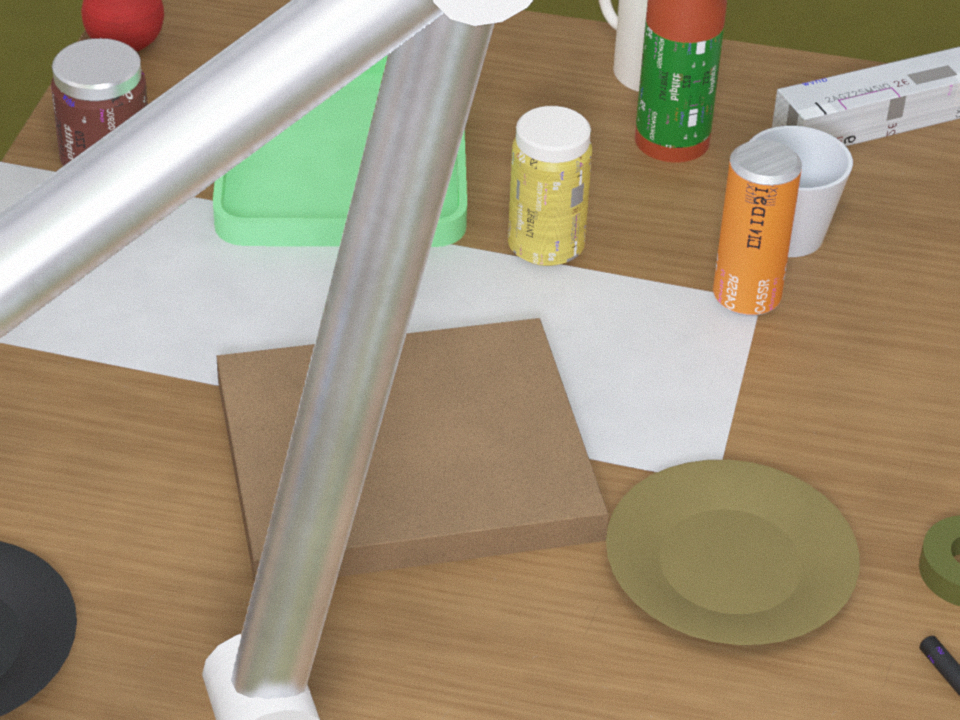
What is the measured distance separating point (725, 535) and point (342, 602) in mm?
268

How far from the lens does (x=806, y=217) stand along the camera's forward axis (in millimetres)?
1726

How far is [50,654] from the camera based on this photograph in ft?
4.657

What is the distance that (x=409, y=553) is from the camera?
1.491 metres

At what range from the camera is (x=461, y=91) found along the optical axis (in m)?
0.971

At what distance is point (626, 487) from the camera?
1.565 metres

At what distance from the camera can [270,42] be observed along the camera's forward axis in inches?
35.99

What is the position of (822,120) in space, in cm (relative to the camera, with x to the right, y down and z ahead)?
(28.4, -19.8, 184.2)

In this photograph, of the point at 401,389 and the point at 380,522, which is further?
the point at 401,389

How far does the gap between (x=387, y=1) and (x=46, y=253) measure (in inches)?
6.84

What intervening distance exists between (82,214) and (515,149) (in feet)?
2.680

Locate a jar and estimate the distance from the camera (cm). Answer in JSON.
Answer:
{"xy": [549, 186], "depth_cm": 168.4}

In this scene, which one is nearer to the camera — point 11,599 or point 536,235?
point 11,599

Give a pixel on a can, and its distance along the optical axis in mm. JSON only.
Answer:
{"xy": [756, 227], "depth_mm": 1643}

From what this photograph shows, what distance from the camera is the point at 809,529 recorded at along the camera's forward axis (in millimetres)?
1525

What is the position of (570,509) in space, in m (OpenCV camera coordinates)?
(0.061, 0.101, 1.507)

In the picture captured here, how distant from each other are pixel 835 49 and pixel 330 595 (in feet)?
7.980

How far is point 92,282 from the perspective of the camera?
5.619 feet

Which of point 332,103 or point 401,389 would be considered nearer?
point 401,389
